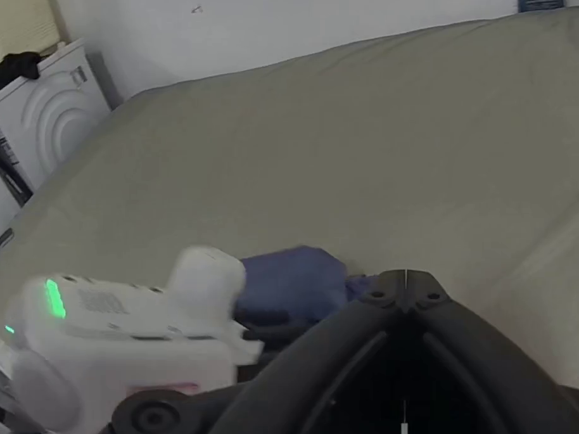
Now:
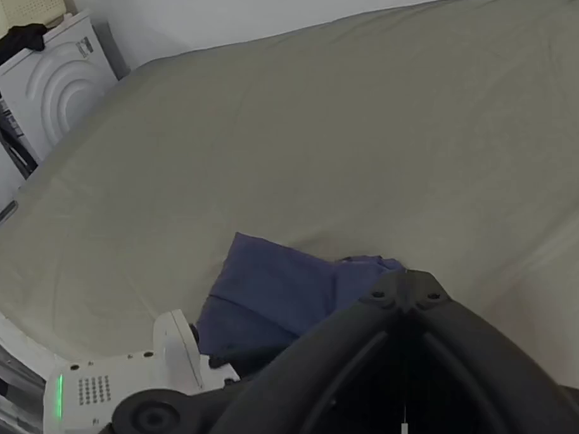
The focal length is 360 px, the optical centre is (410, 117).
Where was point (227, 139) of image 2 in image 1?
[222, 167]
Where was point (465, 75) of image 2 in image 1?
[450, 103]
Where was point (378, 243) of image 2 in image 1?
[368, 264]
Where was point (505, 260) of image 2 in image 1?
[488, 277]
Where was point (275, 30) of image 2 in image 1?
[267, 60]
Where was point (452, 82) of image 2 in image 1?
[437, 109]
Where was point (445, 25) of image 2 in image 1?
[430, 53]
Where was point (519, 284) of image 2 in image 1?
[502, 299]
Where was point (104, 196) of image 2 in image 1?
[102, 223]
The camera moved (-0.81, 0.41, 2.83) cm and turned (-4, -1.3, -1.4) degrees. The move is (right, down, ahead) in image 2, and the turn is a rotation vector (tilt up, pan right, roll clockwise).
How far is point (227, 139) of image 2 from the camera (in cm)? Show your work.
In image 1: (222, 167)
Lens distortion: too large to triangulate
Depth by eye: about 64.1 cm
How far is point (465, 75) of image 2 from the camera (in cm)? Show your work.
In image 1: (450, 103)
Lens distortion: small
Corrected for the turn = (450, 103) rotated by (4, 1.3, 1.4) degrees = (459, 79)
Disparity in x = 459 - 465 = -6 px, too small to triangulate
Depth by eye: about 67.8 cm
